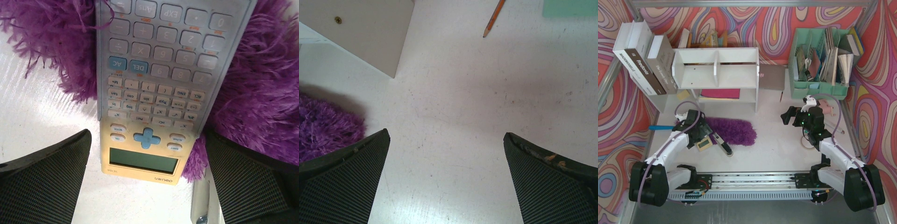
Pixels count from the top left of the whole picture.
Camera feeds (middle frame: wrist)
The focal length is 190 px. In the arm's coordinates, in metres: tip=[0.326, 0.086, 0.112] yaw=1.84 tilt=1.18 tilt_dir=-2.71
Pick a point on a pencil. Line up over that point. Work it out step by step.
Pencil: at (494, 18)
Spot straight below the gripper: (475, 147)
Error right in the picture ≈ 0.036 m
Error up in the picture ≈ 0.184 m
Picture right, in the arm's axes = (cos(yaw), sin(yaw)) = (cos(1.84), sin(1.84)) = (-0.266, 0.964)
Picture up, in the arm's axes = (-sin(yaw), cos(yaw)) = (-0.964, -0.266)
Move = error right × picture right + error up × picture up = 0.036 × (-0.266, 0.964) + 0.184 × (-0.964, -0.266) = (-0.187, -0.014) m
New position = tip + move = (0.326, 0.086) + (-0.187, -0.014) = (0.139, 0.072) m
Length of the move = √((-0.187)² + (-0.014)²) = 0.188 m
Lined up to begin with (within 0.02 m)? 0.188 ≥ 0.02, so no
